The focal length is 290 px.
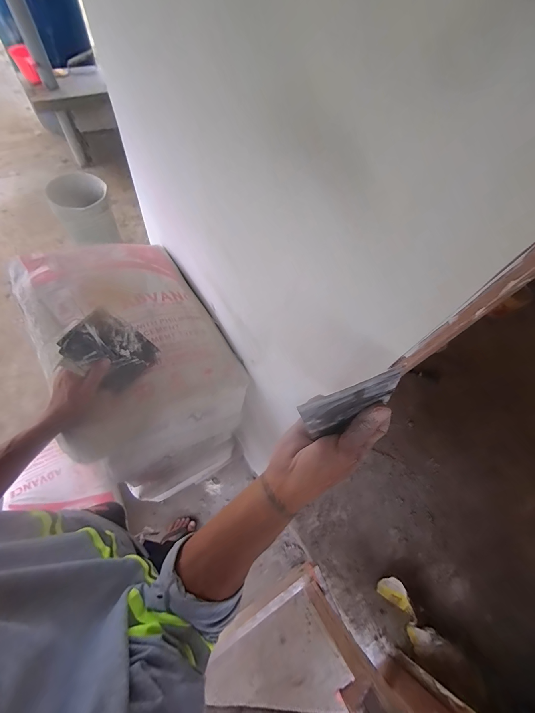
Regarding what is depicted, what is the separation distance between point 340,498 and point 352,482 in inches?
3.83

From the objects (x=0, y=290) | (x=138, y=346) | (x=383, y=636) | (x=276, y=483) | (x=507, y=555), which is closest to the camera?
(x=276, y=483)

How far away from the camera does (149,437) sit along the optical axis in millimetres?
612

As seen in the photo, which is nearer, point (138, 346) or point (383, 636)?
point (138, 346)

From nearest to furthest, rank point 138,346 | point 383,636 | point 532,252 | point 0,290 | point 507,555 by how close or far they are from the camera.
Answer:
point 532,252
point 138,346
point 383,636
point 507,555
point 0,290

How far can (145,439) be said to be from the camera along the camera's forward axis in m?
0.610

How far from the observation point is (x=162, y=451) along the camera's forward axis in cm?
68.1

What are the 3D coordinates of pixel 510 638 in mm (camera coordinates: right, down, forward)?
(947, 1099, 1142)

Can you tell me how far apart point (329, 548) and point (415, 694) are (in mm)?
457

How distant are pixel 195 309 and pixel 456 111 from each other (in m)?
0.823

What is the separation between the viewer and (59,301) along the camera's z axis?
2.047 feet

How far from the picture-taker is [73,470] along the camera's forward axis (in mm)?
1206

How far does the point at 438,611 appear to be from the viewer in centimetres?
118.0

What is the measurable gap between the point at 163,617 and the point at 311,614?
121.6 cm

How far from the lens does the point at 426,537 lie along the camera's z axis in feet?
4.277

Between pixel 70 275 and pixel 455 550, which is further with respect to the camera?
pixel 455 550

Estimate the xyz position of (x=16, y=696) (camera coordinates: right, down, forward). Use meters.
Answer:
(-0.163, 0.221, 0.190)

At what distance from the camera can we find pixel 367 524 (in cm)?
130.2

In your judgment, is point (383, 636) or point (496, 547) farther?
point (496, 547)

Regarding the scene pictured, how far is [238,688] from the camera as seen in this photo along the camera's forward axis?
1.066 m

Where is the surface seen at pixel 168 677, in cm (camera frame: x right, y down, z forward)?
(-8.4, 27.4, 25.0)

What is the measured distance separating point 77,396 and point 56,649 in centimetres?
35.3

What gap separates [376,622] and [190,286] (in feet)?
4.731
